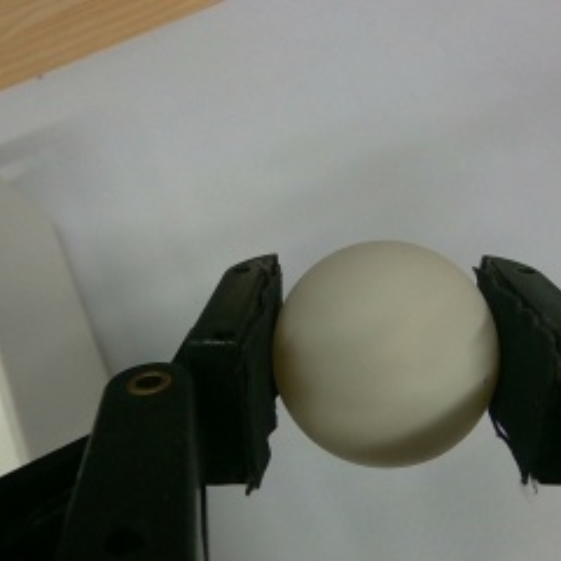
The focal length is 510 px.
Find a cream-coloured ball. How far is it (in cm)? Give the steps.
Location: (384, 335)
Edge pixels: (274, 354), (496, 354)
Apparent size = 496 - 274 = 222 px
Physical size ≈ 4.0 cm
Depth = focal length × physical size / apparent size = 510 × 4.0 / 222 = 9.2 cm
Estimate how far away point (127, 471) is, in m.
0.056
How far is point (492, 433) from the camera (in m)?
0.228
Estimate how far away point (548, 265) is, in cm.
25.1
